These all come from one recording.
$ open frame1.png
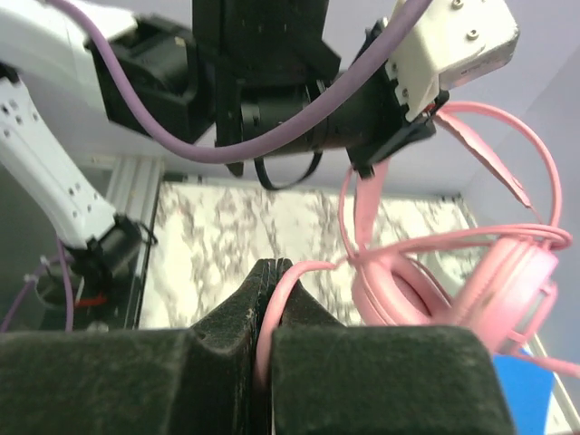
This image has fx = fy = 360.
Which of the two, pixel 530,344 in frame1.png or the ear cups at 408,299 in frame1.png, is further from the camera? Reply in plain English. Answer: As for pixel 530,344 in frame1.png and the ear cups at 408,299 in frame1.png, the farther away is pixel 530,344 in frame1.png.
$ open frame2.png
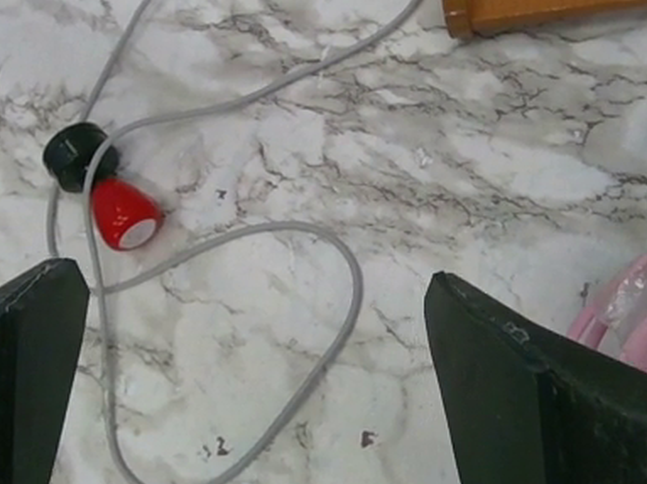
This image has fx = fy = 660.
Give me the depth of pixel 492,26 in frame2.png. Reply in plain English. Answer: Pixel 492,26 in frame2.png appears at a camera distance of 12.5 inches.
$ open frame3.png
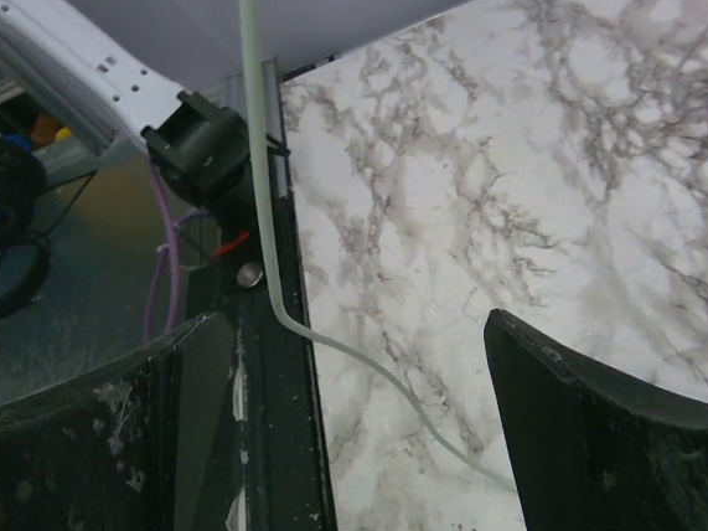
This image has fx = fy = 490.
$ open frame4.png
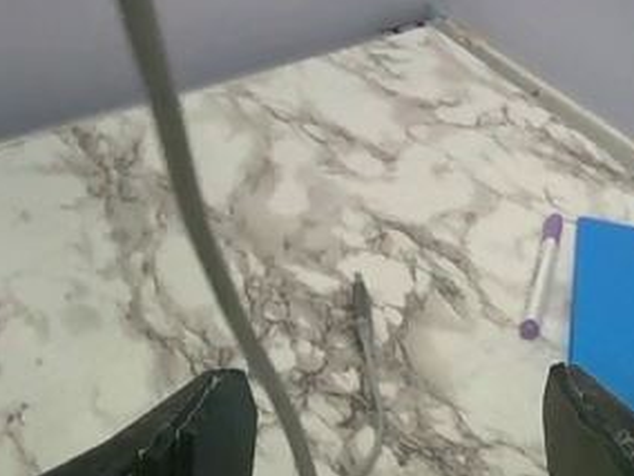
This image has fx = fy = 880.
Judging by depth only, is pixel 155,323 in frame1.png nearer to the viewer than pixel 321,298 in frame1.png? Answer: Yep.
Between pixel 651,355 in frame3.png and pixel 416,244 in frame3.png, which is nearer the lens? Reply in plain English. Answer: Weighing pixel 416,244 in frame3.png against pixel 651,355 in frame3.png for camera distance, the nearer is pixel 651,355 in frame3.png.
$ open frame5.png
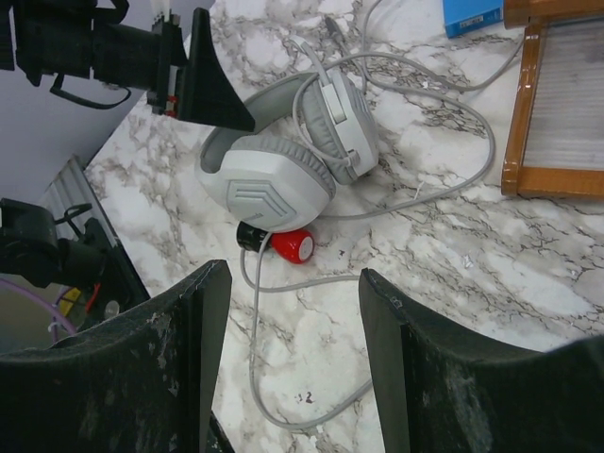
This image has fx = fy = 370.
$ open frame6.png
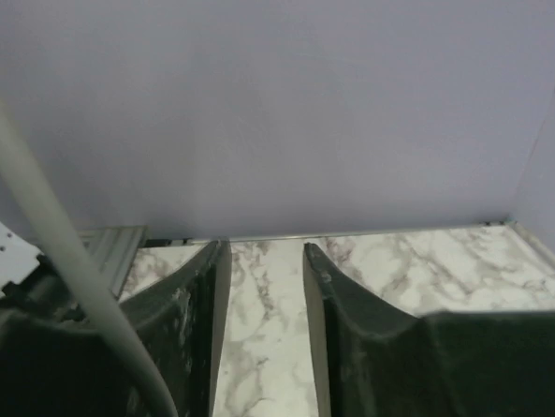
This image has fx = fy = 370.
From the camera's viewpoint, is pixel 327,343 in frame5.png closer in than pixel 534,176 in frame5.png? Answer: Nope.
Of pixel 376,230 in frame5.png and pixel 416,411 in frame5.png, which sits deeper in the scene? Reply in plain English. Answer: Of pixel 376,230 in frame5.png and pixel 416,411 in frame5.png, the camera is farther from pixel 376,230 in frame5.png.
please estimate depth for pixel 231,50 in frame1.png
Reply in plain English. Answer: The camera depth at pixel 231,50 in frame1.png is 7.6 inches.
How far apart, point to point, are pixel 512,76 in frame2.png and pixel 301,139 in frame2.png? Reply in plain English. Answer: Pixel 512,76 in frame2.png and pixel 301,139 in frame2.png sit about 4.5 inches from each other.
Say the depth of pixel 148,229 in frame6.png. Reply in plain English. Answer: Pixel 148,229 in frame6.png lies at roughly 28.5 inches from the camera.
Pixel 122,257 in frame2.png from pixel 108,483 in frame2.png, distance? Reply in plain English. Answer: The distance from pixel 122,257 in frame2.png to pixel 108,483 in frame2.png is 5.1 inches.
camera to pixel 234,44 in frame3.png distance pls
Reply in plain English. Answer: In camera coordinates, pixel 234,44 in frame3.png has a depth of 27.3 inches.
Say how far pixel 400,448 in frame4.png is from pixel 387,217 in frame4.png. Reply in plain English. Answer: The distance of pixel 400,448 in frame4.png from pixel 387,217 in frame4.png is about 8.0 inches.
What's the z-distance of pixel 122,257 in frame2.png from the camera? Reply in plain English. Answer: Along the camera's viewing axis, pixel 122,257 in frame2.png is 15.4 inches out.
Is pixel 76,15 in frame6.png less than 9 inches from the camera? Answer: Nope.
